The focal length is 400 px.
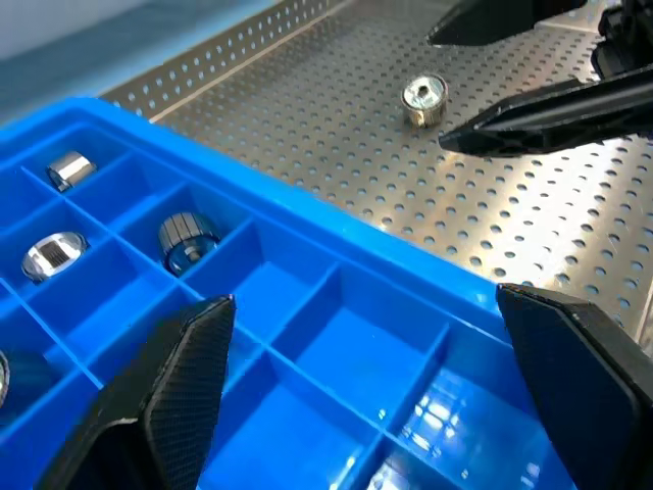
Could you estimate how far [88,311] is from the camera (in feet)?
0.717

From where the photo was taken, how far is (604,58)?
0.553 feet

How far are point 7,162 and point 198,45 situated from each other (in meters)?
0.271

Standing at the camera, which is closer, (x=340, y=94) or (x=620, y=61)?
(x=620, y=61)

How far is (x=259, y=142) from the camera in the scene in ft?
1.167

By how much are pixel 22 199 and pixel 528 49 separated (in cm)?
46.6

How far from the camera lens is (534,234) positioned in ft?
0.861

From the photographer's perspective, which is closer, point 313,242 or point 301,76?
point 313,242

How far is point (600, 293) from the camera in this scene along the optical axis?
0.233 m

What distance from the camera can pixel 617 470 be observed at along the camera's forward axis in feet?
0.206

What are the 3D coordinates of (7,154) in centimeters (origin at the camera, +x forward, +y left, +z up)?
(24.4, 19.6, 5.8)

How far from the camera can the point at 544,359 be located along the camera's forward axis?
0.082 meters

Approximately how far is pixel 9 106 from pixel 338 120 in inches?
13.03

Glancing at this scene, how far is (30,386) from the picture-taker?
0.173 metres

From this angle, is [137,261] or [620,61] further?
[137,261]

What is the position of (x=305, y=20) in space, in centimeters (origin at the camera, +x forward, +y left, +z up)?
(49.9, 2.6, 28.5)

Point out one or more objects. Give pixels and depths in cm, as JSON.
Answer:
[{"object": "steel tray", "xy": [305, 92], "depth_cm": 40.4}, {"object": "metal rollers", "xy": [424, 99], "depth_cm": 35.1}]

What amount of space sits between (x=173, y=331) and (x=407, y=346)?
0.144 m
